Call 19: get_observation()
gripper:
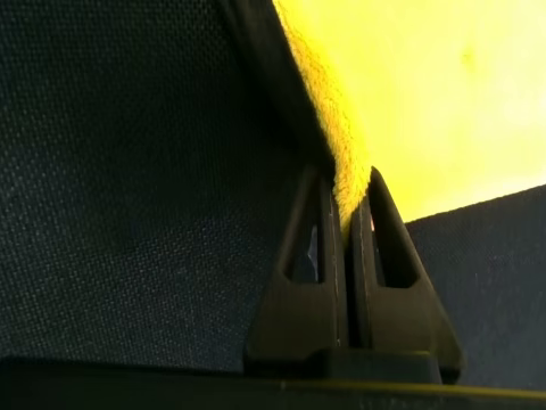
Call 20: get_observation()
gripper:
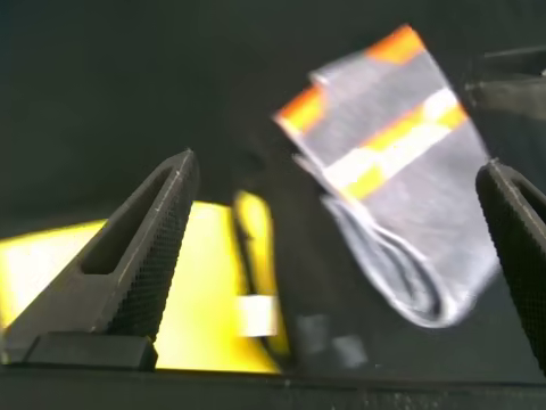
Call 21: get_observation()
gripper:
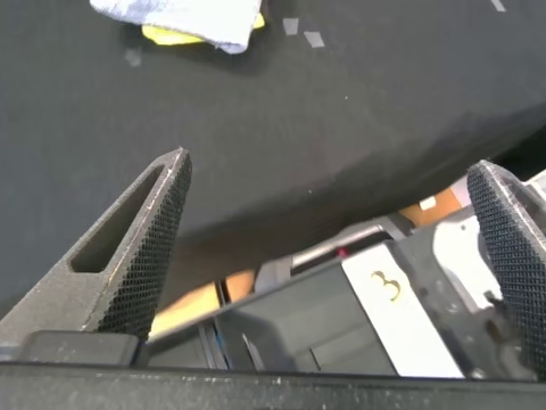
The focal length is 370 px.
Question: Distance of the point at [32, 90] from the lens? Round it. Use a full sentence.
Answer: The point at [32, 90] lies at roughly 43 cm from the camera.

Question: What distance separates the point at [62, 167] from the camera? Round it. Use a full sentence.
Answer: Looking through the camera, the point at [62, 167] is about 40 cm away.

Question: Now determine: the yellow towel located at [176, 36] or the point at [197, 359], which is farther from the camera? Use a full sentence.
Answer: In terms of distance to the camera, between the yellow towel located at [176, 36] and the point at [197, 359] the larger belongs to the yellow towel located at [176, 36].

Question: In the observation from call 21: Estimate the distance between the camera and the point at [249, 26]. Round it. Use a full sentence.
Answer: The image puts the point at [249, 26] at a depth of 41 cm.

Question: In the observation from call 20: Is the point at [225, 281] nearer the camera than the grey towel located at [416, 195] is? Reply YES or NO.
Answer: YES.

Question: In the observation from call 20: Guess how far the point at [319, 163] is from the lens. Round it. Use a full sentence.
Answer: The depth at the point at [319, 163] is 31 cm.

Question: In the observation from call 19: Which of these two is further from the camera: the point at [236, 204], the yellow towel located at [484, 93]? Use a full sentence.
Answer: In terms of distance to the camera, between the point at [236, 204] and the yellow towel located at [484, 93] the larger belongs to the yellow towel located at [484, 93].

